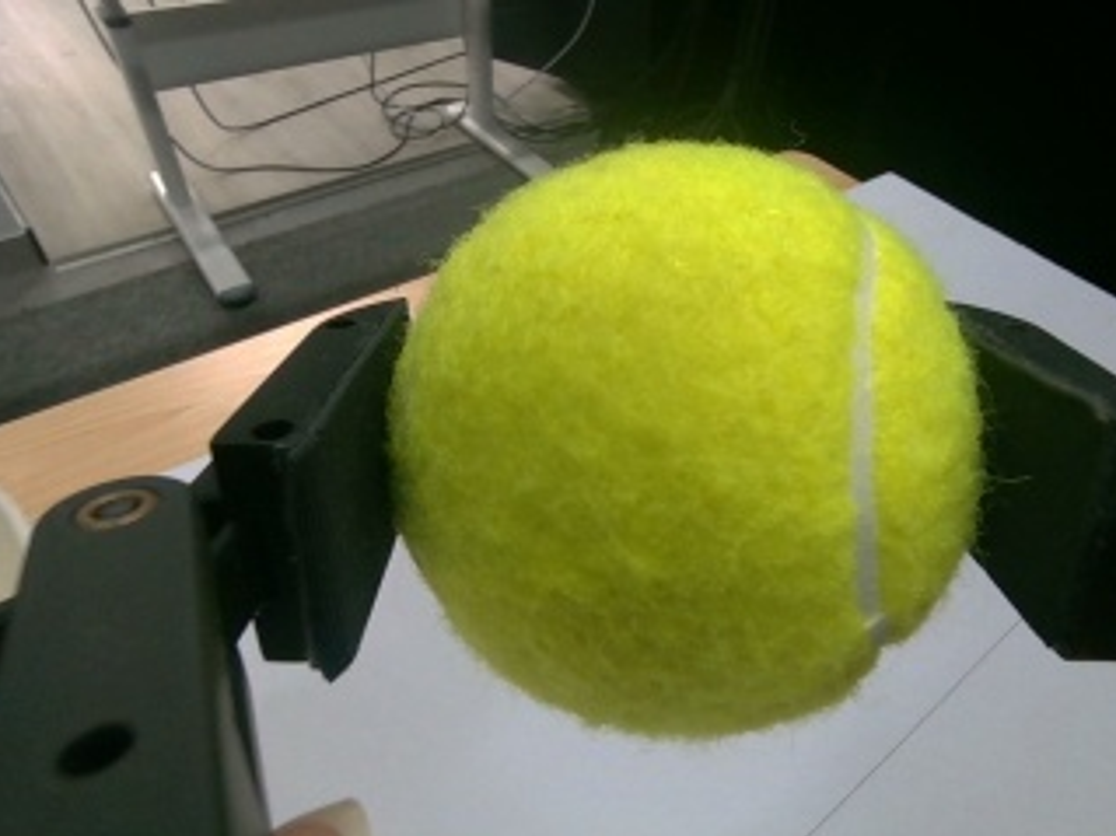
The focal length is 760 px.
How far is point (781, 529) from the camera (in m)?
0.07
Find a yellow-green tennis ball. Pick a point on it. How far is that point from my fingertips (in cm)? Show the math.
Where the fingertips would meet: at (652, 386), depth ~ 10.8 cm
Yellow-green tennis ball: at (687, 411), depth ~ 7.2 cm
Ahead = object depth - fingertip depth = 7.2 - 10.8 = -3.6 cm
Right of the fingertips ~ 0.2 cm
Down from the fingertips ~ 0.4 cm
Distance = sqrt(ahead**2 + right**2 + down**2) = sqrt((-3.6)**2 + 0.2**2 + 0.4**2) = 3.6 cm
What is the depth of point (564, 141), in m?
2.08
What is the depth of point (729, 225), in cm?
7.7
